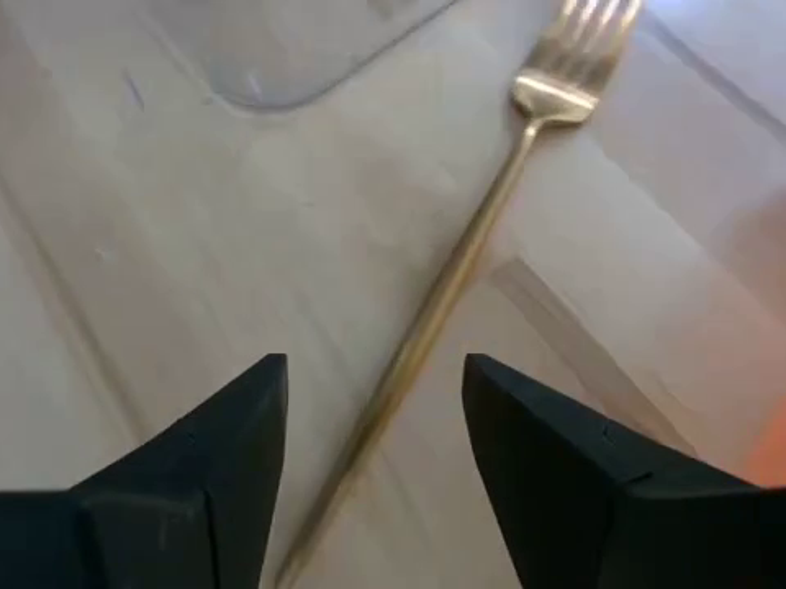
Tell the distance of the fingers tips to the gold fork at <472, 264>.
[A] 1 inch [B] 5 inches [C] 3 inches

[C] 3 inches

